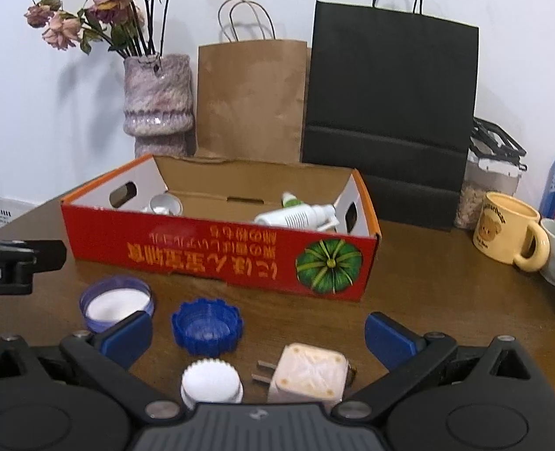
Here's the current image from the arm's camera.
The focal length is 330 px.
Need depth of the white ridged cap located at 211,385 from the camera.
183 millimetres

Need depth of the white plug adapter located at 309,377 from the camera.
178 millimetres

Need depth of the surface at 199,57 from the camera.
539 millimetres

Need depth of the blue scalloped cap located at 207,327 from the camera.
240 millimetres

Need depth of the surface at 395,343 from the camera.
104 millimetres

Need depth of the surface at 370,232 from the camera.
286 millimetres

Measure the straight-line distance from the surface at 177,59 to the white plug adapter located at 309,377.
528 millimetres

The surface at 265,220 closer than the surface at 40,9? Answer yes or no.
Yes

